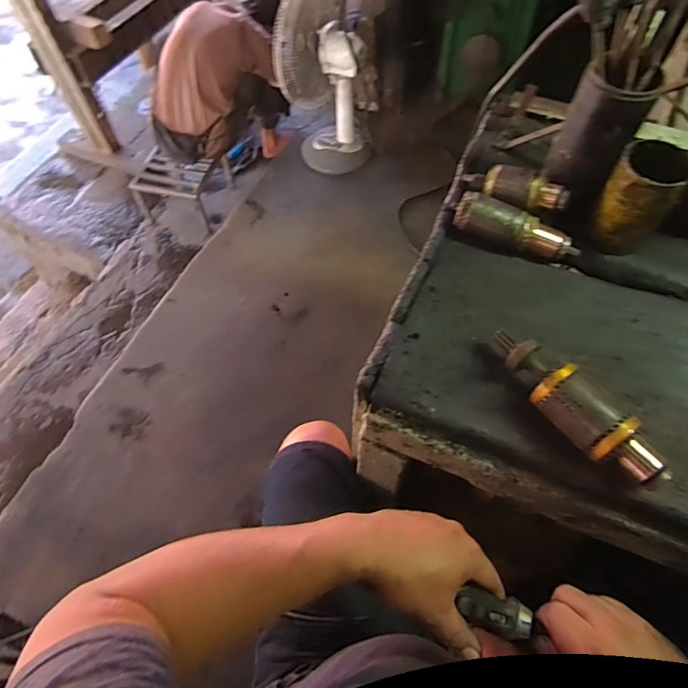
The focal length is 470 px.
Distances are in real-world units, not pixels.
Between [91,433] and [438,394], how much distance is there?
4.046ft

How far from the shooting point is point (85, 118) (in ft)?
7.211

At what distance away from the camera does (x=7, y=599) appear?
44.76 inches

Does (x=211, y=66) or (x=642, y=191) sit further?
(x=211, y=66)

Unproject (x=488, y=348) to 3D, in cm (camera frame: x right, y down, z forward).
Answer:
(16.8, 0.6, 54.5)

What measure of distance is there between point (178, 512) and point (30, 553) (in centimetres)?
35.6

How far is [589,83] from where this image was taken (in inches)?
19.72

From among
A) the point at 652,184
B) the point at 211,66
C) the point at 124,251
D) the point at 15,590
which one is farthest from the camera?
the point at 124,251

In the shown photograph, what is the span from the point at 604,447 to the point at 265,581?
328 mm

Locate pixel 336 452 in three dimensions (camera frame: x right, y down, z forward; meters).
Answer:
(-0.011, 0.167, 0.722)

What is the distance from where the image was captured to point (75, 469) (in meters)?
1.314

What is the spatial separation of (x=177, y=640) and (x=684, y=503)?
1.544 ft

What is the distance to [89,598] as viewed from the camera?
14.10 inches

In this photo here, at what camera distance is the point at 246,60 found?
6.194 ft

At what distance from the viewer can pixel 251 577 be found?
14.91 inches

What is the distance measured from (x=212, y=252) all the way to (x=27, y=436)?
91.7cm

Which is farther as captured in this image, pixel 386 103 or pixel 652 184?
pixel 386 103

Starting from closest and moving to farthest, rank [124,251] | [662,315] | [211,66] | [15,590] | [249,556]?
[249,556]
[662,315]
[15,590]
[211,66]
[124,251]

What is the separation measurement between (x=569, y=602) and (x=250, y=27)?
2.134 m

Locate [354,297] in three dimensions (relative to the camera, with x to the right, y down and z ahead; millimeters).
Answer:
(35, -161, 1626)

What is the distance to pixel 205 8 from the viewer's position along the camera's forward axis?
5.855ft

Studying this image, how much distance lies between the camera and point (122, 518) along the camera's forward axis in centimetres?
123.0

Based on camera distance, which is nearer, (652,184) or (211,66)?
(652,184)
